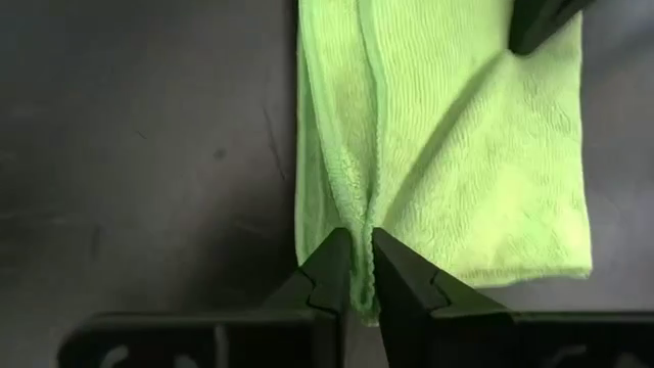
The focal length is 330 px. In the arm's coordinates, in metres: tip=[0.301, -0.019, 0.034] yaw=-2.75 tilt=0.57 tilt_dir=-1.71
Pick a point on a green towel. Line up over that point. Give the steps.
Green towel: at (439, 126)
Where the gripper would land: (317, 240)
Gap right in the picture ≈ 0.066 m
Gap up in the picture ≈ 0.060 m
Picture right, in the arm's axes = (cos(yaw), sin(yaw)) = (cos(-2.75), sin(-2.75)) = (-0.924, -0.382)
Picture up, in the arm's axes = (-sin(yaw), cos(yaw)) = (0.382, -0.924)
Move = gap right · picture right + gap up · picture up = 0.066 · (-0.924, -0.382) + 0.060 · (0.382, -0.924) = (-0.038, -0.081) m
Goal = tip + move = (0.301, -0.019) + (-0.038, -0.081) = (0.263, -0.100) m
Distance to move = √((-0.038)² + (-0.081)²) = 0.089 m
Already lined up (within 0.02 m)? 0.089 ≥ 0.02, so no
